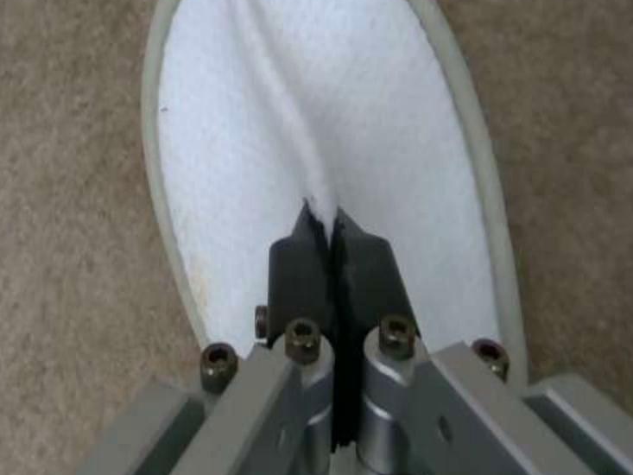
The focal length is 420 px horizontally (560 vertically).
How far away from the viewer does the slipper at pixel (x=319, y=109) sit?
14.5 centimetres

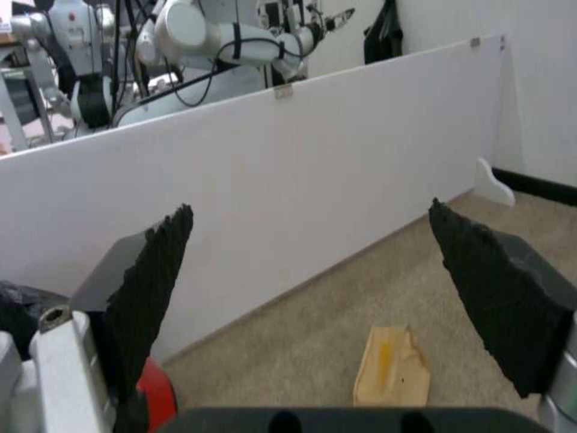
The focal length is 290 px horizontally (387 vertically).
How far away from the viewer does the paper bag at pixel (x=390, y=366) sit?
50.1 centimetres

